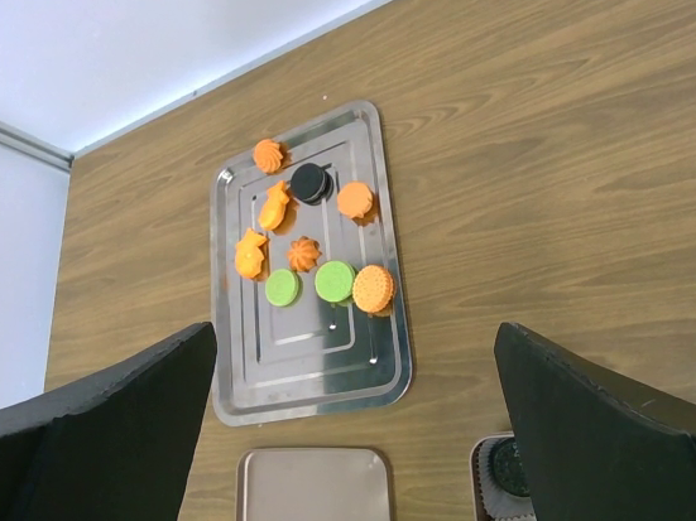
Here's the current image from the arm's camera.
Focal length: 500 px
Where is the round orange cookie at pixel (374, 285) left-right relative to the gripper fingers, and how far in centimetres? About 2.2 cm to the right.
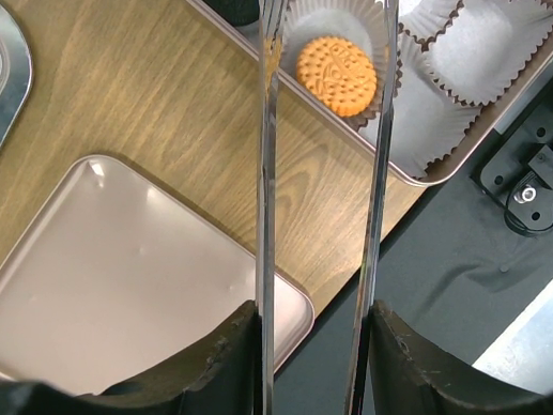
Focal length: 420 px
Where is the dotted orange cookie at pixel (334, 70) left-right relative to the gripper fingers, and how far in centimetres? About 1.2 cm to the right.
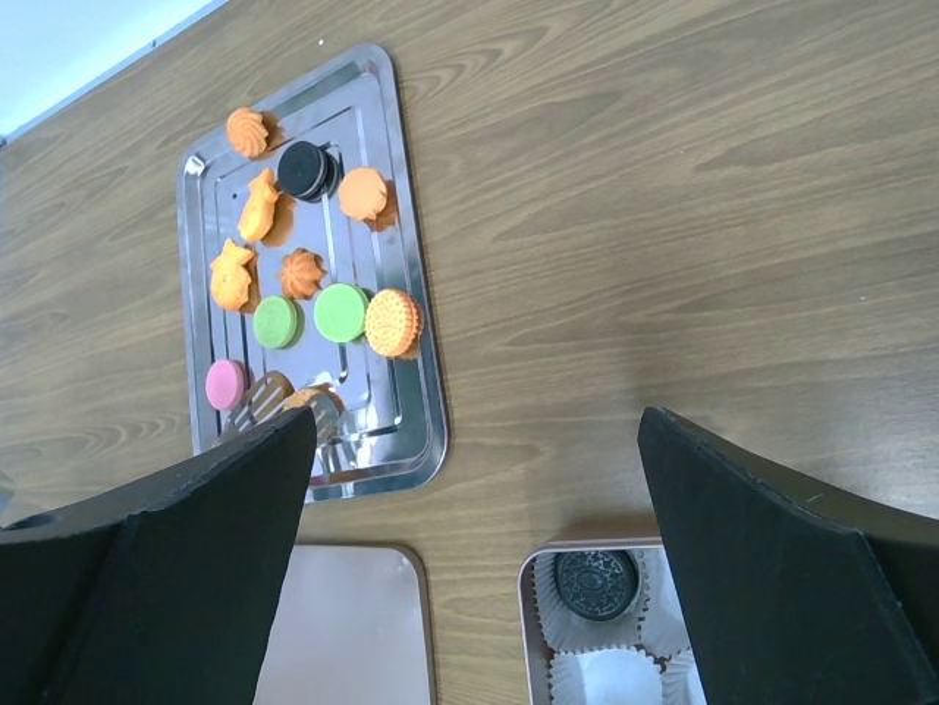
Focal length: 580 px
Where is the tray at pixel (389, 444) left-right relative to the gripper fingers, and how far in centimetres? About 6.2 cm to the left.
